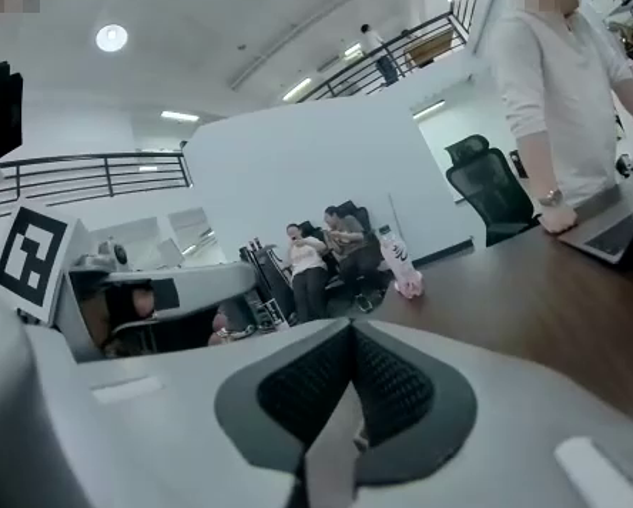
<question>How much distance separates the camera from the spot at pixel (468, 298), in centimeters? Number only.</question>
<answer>41.2</answer>
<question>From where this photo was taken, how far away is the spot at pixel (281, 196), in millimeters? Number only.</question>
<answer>3119</answer>
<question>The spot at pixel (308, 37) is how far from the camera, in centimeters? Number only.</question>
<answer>444.8</answer>
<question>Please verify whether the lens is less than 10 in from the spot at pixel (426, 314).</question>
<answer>no</answer>
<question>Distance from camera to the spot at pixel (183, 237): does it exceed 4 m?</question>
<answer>yes</answer>
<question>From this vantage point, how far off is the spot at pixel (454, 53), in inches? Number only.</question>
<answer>90.9</answer>
